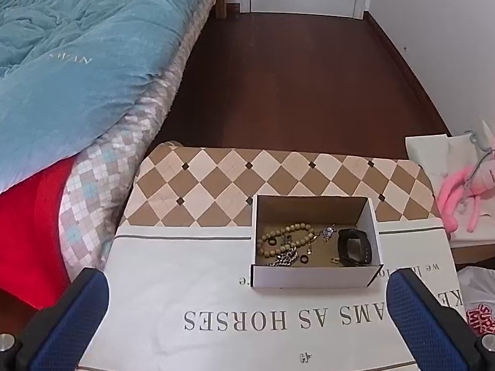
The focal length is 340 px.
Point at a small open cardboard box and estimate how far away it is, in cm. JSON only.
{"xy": [314, 281], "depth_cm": 45.8}
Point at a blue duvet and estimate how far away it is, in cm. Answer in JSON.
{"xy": [38, 84], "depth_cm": 54.7}
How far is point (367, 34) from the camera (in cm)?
217.4
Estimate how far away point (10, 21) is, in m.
0.978
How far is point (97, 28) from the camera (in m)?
0.705
